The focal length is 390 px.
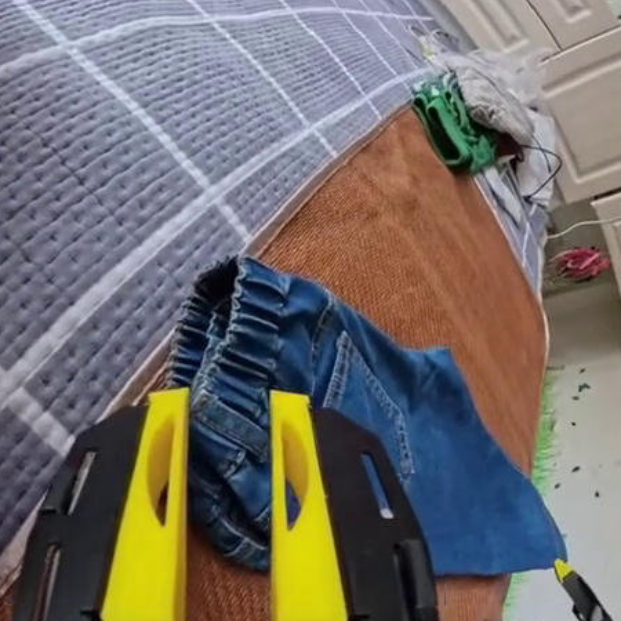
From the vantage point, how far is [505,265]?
1.068 metres

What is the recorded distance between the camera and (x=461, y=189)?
960 millimetres

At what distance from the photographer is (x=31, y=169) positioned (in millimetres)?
257

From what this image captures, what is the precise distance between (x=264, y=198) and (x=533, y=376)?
964 millimetres

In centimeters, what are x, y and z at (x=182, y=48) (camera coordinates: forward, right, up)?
(42.9, -14.0, 34.3)

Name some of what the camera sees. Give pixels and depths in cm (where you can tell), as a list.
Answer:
- grey checked quilt [86,68]: 32.4 cm
- elastic waistband [224,344]

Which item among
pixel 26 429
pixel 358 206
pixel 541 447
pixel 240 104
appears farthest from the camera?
pixel 541 447

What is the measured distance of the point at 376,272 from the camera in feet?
1.836

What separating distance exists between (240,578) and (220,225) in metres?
0.329

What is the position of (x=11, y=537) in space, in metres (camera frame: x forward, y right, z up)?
(0.162, -0.183, -0.135)

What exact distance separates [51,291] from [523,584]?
94.89 inches

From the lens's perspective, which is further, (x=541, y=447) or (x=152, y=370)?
(x=541, y=447)

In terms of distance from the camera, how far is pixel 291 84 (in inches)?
23.11

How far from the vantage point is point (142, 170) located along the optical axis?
0.330m

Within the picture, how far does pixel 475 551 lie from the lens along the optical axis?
1.866 ft

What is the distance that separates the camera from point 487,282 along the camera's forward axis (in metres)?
0.920

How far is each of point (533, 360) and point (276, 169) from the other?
0.964 metres

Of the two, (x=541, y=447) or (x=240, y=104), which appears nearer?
(x=240, y=104)
